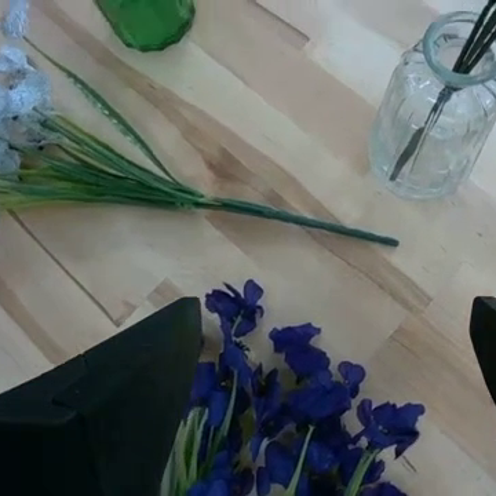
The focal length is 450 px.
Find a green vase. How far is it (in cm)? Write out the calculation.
Location: (149, 22)
Edges: (112, 25), (190, 25)
Span in the image = 190 − 112 = 78 px
Actual span ≈ 5.4 cm
Depth = focal length × actual span ÷ span in the image = 450 × 5.4 ÷ 78 = 31.2 cm
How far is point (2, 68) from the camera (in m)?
0.316
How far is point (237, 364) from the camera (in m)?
0.229
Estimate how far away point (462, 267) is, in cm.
27.4
